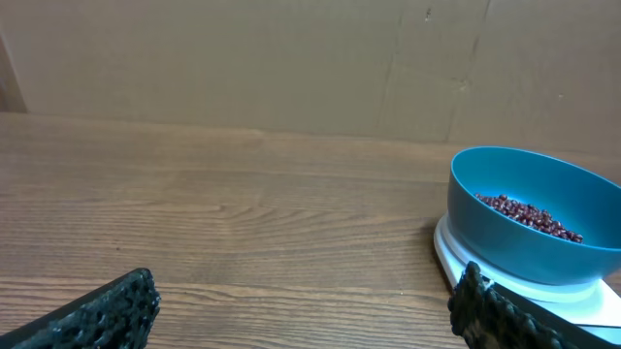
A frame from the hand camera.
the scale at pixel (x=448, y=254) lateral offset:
Right by 14.1 cm
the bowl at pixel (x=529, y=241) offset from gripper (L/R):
Right by 17.1 cm
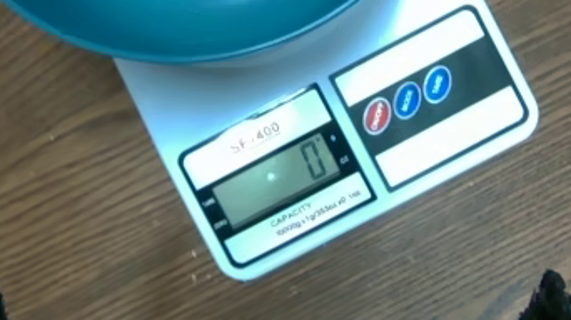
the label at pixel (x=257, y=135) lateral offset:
Left by 0.6 cm
